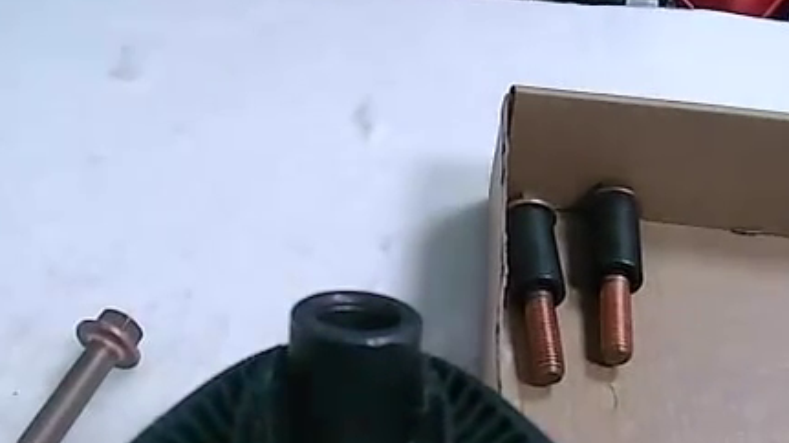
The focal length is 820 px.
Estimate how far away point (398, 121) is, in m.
0.360
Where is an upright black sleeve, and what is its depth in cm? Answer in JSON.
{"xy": [352, 432], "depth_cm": 11.7}
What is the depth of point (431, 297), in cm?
28.2
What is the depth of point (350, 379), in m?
0.114
